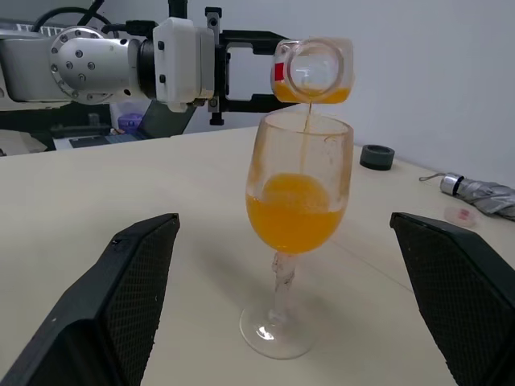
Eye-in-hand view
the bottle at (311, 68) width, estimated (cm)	4.9
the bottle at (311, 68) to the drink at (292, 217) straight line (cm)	8.9
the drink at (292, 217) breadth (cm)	5.6
